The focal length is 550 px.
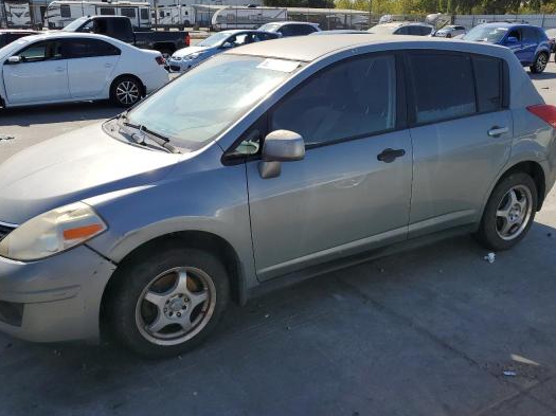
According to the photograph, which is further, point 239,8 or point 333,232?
point 239,8

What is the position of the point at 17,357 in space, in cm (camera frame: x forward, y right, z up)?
(321, -154, -89)

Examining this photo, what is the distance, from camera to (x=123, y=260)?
291 centimetres

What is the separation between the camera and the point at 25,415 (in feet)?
9.00

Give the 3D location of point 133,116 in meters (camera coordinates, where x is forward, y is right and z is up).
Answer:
(4.03, -1.06, 0.67)

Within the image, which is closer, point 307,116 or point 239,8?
point 307,116

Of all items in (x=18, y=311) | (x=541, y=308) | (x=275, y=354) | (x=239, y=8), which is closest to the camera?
(x=18, y=311)

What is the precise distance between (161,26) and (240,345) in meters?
44.8

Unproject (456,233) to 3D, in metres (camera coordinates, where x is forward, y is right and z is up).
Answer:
(4.40, 1.43, -0.20)

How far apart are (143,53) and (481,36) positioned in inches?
488

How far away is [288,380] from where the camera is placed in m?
3.04

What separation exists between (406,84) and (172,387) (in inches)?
99.8

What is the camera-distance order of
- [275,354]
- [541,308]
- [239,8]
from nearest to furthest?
[275,354] < [541,308] < [239,8]

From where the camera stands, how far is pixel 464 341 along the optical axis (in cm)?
347

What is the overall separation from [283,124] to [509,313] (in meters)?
2.05

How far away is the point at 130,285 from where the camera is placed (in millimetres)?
2908

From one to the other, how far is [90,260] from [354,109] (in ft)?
6.39

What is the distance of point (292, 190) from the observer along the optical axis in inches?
131

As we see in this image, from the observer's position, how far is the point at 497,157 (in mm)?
4341

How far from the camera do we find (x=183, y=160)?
3087 mm

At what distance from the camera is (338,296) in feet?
13.1

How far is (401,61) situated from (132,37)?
17.6 meters

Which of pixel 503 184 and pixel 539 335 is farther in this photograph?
pixel 503 184
